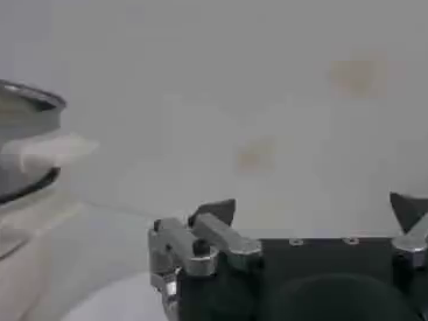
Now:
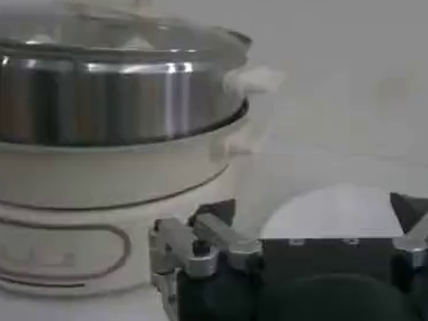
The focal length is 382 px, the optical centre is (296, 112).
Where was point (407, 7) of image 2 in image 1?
[265, 81]
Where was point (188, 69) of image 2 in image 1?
out of view
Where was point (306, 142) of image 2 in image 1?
[161, 215]
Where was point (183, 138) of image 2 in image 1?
out of view
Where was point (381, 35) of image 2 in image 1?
[241, 106]
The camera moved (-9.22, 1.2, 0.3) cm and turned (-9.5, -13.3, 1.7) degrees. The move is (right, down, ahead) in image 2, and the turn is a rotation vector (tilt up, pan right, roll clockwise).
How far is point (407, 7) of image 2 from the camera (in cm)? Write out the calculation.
In image 1: (265, 81)
Lens distortion: small
Corrected for the turn = (265, 81) rotated by (9.5, 13.3, -1.7) degrees = (353, 15)
Shift in x = 353 − 407 = -54 px
Pixels from centre = 353 − 296 = 57 px
Depth = (focal length × move right − pixels from centre × move ahead) / shift = (382 × (-9.22) − 57 × 0.3) / (-54) = (-3522.04 − 17.1) / (-54) = -3539.14 / (-54) = 65.5 cm
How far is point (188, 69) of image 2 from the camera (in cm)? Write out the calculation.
In image 1: out of view, so can't triangulate
Depth ≈ 30.3 cm
